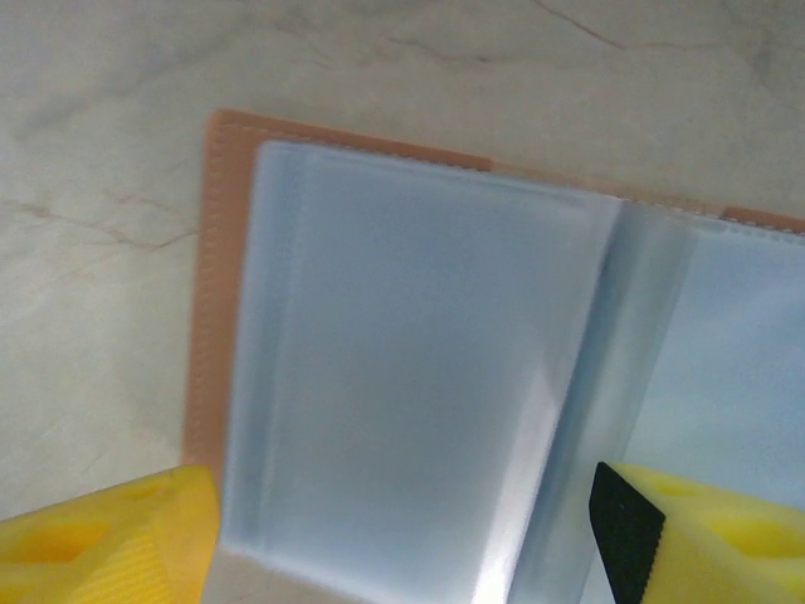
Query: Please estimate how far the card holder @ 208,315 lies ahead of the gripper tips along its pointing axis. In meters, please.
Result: 0.037 meters
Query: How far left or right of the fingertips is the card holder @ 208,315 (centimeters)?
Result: left: 4.7 centimeters
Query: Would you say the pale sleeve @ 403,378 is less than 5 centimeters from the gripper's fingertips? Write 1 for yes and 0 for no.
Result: 1
